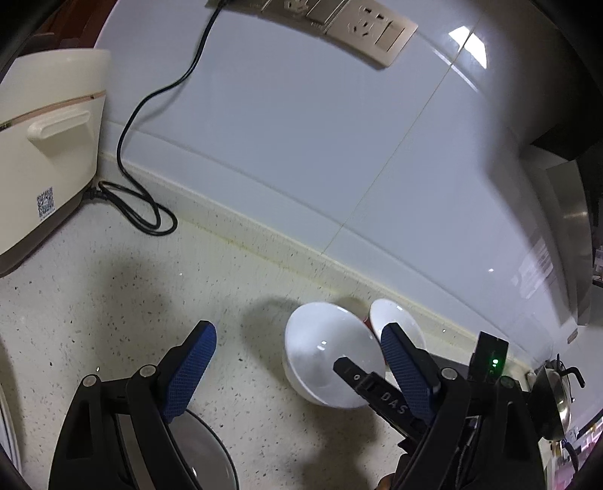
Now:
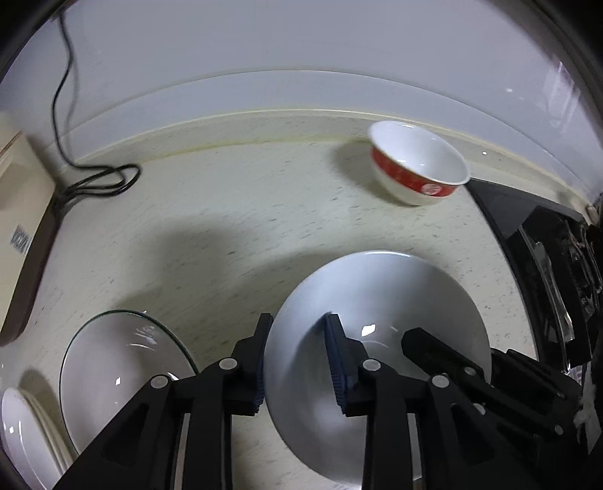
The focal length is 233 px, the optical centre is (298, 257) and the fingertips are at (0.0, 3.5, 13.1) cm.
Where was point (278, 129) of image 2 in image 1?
[301, 264]
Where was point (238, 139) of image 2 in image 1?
[266, 254]
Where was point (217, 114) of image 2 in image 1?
[263, 224]
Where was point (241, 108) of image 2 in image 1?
[284, 232]
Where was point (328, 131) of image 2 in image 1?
[336, 284]
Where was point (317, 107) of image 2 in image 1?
[338, 262]
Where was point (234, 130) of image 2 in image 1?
[268, 246]
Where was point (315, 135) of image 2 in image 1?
[325, 282]
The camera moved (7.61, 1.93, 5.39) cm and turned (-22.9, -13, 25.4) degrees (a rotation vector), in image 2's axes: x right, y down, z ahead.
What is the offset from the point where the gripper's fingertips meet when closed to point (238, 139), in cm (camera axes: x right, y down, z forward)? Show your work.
Same point in image 1: (266, 254)
Lens distortion: too large to triangulate
Depth: about 25.6 cm
Right of the camera: about -7.5 cm
Down from the camera: about -14.7 cm
Offset = (right, down, depth) - fingertips = (-7.5, -14.7, 25.6) - (0.0, 3.5, 13.1) = (-7.5, -18.2, 12.5) cm
If I closed now, would that point be between the fingertips? no
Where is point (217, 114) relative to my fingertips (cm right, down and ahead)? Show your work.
Same point in image 1: (263, 224)
Lens distortion: too large to triangulate
Depth: about 23.3 cm
Right of the camera: about -9.9 cm
Down from the camera: about -17.5 cm
Offset = (right, down, depth) - fingertips = (-9.9, -17.5, 23.3) - (0.0, 3.5, 13.1) = (-9.9, -21.0, 10.2) cm
If I closed now, would that point be between the fingertips? no
